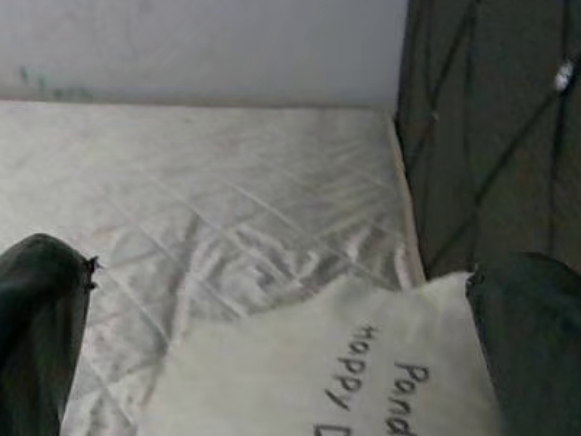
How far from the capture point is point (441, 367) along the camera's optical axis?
424 millimetres

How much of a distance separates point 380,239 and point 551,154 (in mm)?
454

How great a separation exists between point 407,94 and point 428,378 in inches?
29.00

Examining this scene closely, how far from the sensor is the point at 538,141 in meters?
0.444

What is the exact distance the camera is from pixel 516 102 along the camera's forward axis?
1.626 ft

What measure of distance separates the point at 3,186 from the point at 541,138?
85.8 cm

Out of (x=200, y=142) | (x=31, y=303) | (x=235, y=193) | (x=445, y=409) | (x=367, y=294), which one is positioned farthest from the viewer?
(x=200, y=142)

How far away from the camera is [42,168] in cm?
103.3

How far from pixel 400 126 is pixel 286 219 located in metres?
0.339

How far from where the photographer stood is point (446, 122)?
0.739 m

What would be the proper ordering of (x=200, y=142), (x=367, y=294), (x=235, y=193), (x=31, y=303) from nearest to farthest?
(x=31, y=303)
(x=367, y=294)
(x=235, y=193)
(x=200, y=142)

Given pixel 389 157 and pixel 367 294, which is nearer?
pixel 367 294

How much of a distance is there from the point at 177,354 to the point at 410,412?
23.6 cm

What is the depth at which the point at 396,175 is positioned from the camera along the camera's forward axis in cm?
101.5

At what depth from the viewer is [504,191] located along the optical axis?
507 millimetres

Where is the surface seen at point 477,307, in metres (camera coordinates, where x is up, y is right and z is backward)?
(-0.016, 0.033, -0.109)

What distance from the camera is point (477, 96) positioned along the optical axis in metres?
0.609

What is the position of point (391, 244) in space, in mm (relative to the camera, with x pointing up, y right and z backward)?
(-38, 140, -854)

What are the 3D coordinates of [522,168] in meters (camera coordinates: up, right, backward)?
(0.036, 0.173, -0.468)

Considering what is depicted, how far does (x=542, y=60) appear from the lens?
448 mm

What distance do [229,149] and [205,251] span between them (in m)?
0.317

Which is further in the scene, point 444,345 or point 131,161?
point 131,161

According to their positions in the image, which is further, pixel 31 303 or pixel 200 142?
pixel 200 142
